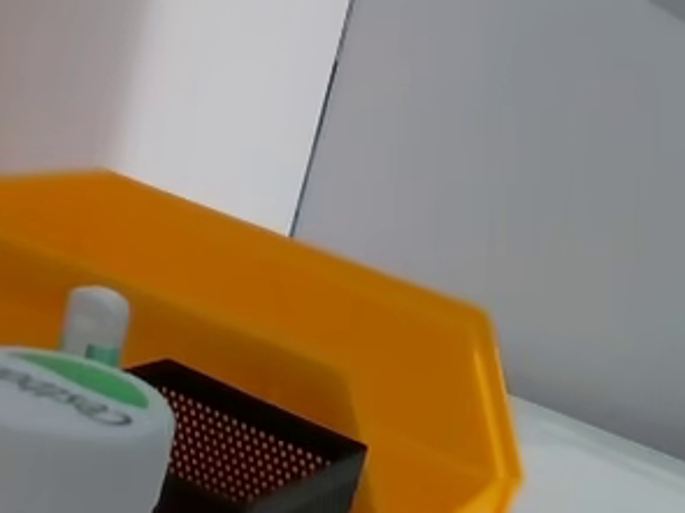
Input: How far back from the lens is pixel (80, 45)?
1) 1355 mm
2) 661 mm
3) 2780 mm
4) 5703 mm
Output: 2) 661 mm
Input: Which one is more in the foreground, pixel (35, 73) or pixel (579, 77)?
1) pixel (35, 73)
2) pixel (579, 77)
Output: 1) pixel (35, 73)
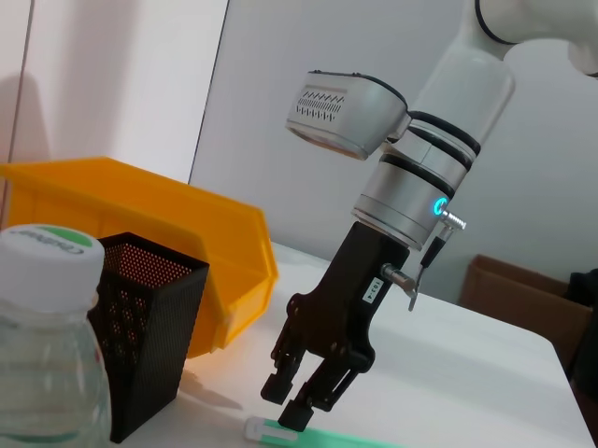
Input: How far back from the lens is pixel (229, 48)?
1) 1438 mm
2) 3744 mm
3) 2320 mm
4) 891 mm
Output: 4) 891 mm
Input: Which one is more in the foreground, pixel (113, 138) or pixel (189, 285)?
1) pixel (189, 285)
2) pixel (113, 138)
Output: 1) pixel (189, 285)
